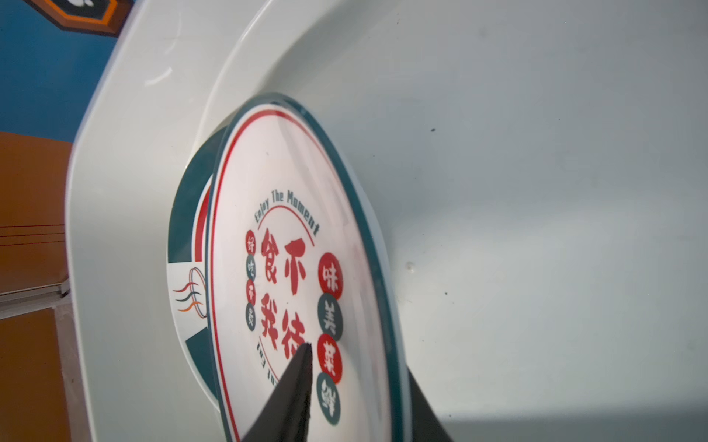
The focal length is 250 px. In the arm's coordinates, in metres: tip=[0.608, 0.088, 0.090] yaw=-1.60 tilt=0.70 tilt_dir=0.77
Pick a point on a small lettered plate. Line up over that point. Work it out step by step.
Small lettered plate: at (298, 261)
Where the gripper would land: (346, 352)
Error right in the image ≈ -0.031 m
Error up in the image ≈ 0.029 m
Image right, in the arm's axes = (cos(yaw), sin(yaw)) = (cos(-1.60), sin(-1.60)) = (-0.029, -1.000)
Image up, in the arm's axes = (-sin(yaw), cos(yaw)) = (1.000, -0.029)
Move = error right × image right + error up × image up = -0.031 × (-0.029, -1.000) + 0.029 × (1.000, -0.029) = (0.030, 0.030) m
Goal = tip + move = (0.608, 0.088) + (0.030, 0.030) = (0.638, 0.118) m
Length of the move = √(0.030² + 0.030²) = 0.042 m
Lined up before the move (within 0.02 m)? 0.042 ≥ 0.02, so no
